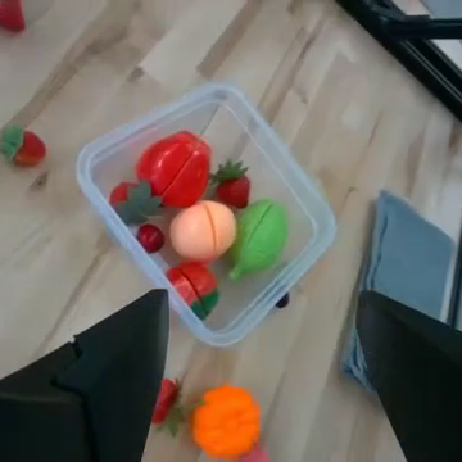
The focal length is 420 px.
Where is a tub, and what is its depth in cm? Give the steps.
Position in the image: (203, 211)
Endpoints: (139, 119), (285, 293)
Apparent span = sqrt((285 - 139)^2 + (293 - 119)^2) = 227 px
Real span: about 16.8 cm
Distance = focal length * real span / apparent span = 420 * 16.8 / 227 = 31.1 cm
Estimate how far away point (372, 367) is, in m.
0.10
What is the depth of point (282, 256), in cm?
41.1
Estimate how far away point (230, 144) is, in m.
0.42
